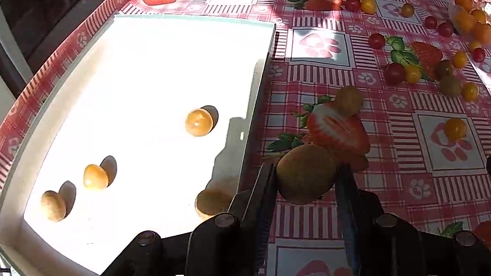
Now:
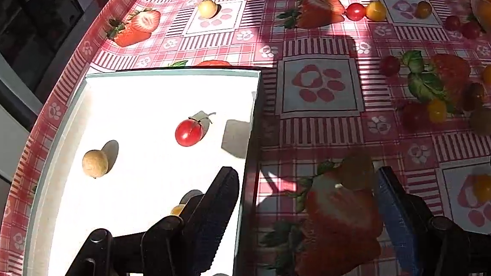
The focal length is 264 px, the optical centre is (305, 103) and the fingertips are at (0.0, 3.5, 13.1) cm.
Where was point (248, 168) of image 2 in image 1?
[260, 93]
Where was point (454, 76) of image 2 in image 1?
[429, 57]
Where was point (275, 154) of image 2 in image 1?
[283, 87]
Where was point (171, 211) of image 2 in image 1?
[188, 114]
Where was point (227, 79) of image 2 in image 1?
[248, 28]
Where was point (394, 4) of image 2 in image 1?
[383, 5]
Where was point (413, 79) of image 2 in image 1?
[394, 54]
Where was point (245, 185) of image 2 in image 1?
[257, 105]
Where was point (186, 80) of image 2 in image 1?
[212, 26]
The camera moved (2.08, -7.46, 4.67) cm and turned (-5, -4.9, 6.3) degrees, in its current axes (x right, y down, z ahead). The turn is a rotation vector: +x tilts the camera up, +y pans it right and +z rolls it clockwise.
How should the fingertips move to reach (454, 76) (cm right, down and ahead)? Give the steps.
Match in image 1: (429, 57)
Lens distortion: too large to triangulate
Depth by eye ~ 23.7 cm
Right of the camera ~ 15.2 cm
Down from the camera ~ -2.7 cm
Offset = (right, down, depth) - fingertips = (15.2, -2.7, 23.7) - (0.0, 3.5, 13.1) = (15.2, -6.2, 10.6) cm
Between the fingers? no
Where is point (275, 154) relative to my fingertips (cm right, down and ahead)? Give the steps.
Match in image 1: (283, 87)
Lens distortion: small
Without the rotation = (283, 87) rotated by (5, 4.9, -6.3) degrees = (303, 65)
Disparity in y = 65 - 154 = -89 px
Pixels from centre = 65 - 103 = -38 px
Depth = (focal length * move down - pixels from centre * move ahead) / disparity = (264 * (-7.46) - (-38) * 4.67) / (-89) = (-1969.44 - (-177.46)) / (-89) = -1791.98 / (-89) = 20.1 cm
Right of the camera ~ -2.4 cm
Down from the camera ~ 4.0 cm
Offset = (right, down, depth) - fingertips = (-2.4, 4.0, 20.1) - (0.0, 3.5, 13.1) = (-2.4, 0.5, 7.0) cm
Between the fingers? no
